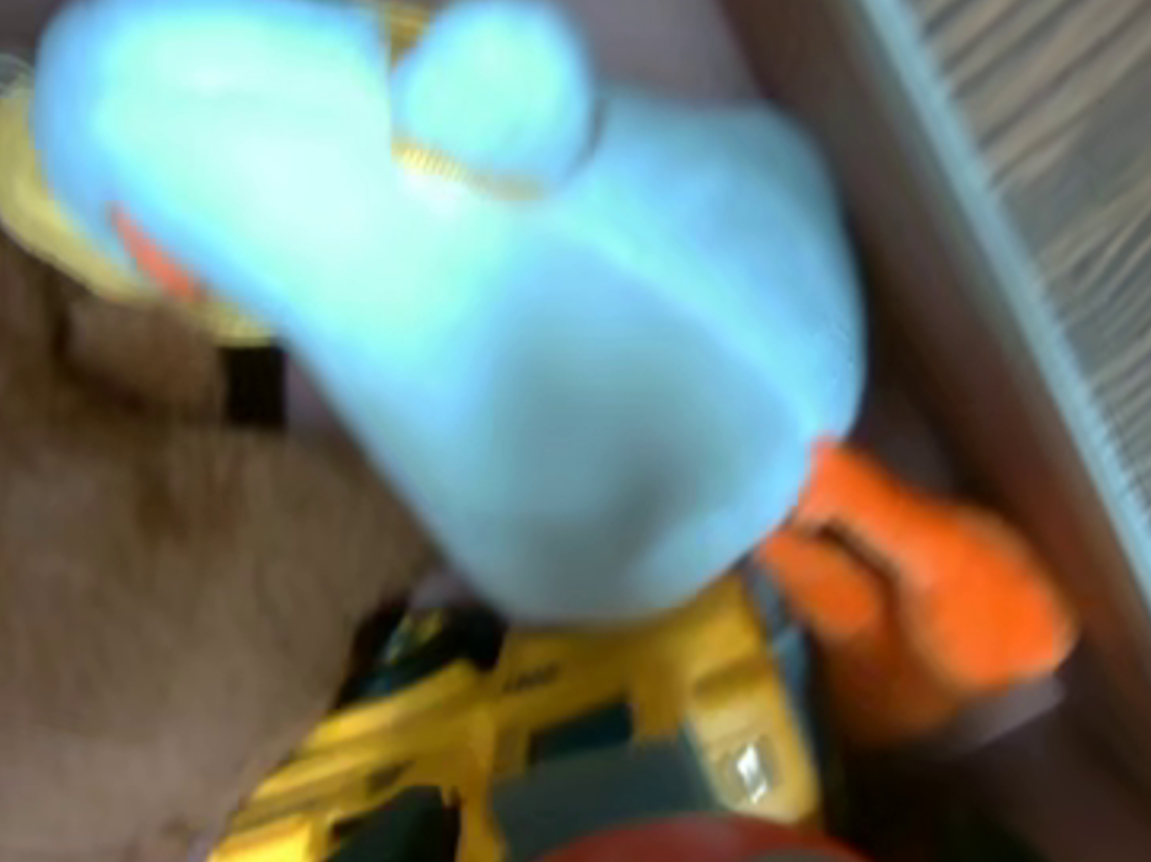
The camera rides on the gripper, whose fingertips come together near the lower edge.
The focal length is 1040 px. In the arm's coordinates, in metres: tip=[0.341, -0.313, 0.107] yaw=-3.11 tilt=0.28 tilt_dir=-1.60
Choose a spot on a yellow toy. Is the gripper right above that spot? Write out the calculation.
Yellow toy: at (621, 723)
Going straight down, the gripper lands at: (694, 836)
Gap right in the image ≈ -0.010 m
Gap up in the image ≈ -0.014 m, after correcting for the viewing angle (in raw pixels, the point is above the landing spot)
Image right, in the arm's axes = (cos(yaw), sin(yaw)) = (cos(-3.11), sin(-3.11)) = (-1.000, -0.032)
Image up, in the arm's axes = (-sin(yaw), cos(yaw)) = (0.032, -1.000)
Move = gap right × image right + gap up × image up = -0.010 × (-1.000, -0.032) + (-0.014) × (0.032, -1.000) = (0.010, 0.014) m
Target = tip + move = (0.341, -0.313) + (0.010, 0.014) = (0.351, -0.299) m
Distance to move = √(0.010² + 0.014²) = 0.017 m
Lined up (within 0.02 m)? 0.017 < 0.02, so yes
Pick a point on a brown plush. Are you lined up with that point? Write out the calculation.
Brown plush: at (30, 580)
Going straight down, the gripper lands at: (694, 836)
Gap right in the image ≈ -0.083 m
Gap up in the image ≈ 0.014 m
Image right, in the arm's axes = (cos(yaw), sin(yaw)) = (cos(-3.11), sin(-3.11)) = (-1.000, -0.032)
Image up, in the arm's axes = (-sin(yaw), cos(yaw)) = (0.032, -1.000)
Move = gap right × image right + gap up × image up = -0.083 × (-1.000, -0.032) + 0.014 × (0.032, -1.000) = (0.083, -0.011) m
Target = tip + move = (0.341, -0.313) + (0.083, -0.011) = (0.424, -0.324) m
Distance to move = √(0.083² + (-0.011)²) = 0.084 m
Lined up (within 0.02 m)? 0.084 ≥ 0.02, so no
